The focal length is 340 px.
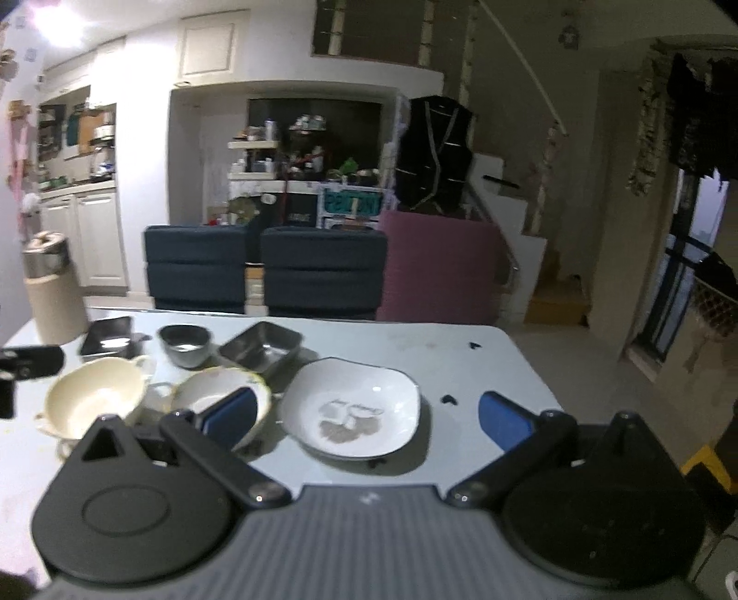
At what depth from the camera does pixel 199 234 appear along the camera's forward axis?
956mm

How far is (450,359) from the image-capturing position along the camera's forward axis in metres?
0.646

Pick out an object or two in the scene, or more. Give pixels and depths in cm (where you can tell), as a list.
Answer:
- white plate [353, 405]: 50.9 cm
- dark flat tray [107, 339]: 55.2 cm
- floral bowl [217, 392]
- cream bowl [93, 397]: 41.0 cm
- beige bin [53, 285]

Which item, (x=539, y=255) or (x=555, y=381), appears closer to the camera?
(x=555, y=381)

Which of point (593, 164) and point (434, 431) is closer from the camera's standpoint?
point (434, 431)

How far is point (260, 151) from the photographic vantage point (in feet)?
6.449

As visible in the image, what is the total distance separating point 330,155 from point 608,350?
2.529 m

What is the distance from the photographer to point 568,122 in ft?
6.424

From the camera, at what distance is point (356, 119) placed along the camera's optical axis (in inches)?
84.24

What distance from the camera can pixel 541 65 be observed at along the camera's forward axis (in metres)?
1.721

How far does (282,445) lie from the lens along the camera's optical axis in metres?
0.424

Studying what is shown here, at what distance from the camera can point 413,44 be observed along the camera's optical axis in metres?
1.599

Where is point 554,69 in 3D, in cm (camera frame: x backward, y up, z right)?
(-173.4, 176.0, 132.2)

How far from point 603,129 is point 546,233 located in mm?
1077

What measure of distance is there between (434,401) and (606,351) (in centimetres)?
240.9

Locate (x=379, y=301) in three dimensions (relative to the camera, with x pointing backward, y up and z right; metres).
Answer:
(-1.118, 0.041, 0.030)

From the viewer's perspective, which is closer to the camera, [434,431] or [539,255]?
[434,431]

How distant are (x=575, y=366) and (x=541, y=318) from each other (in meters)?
0.601
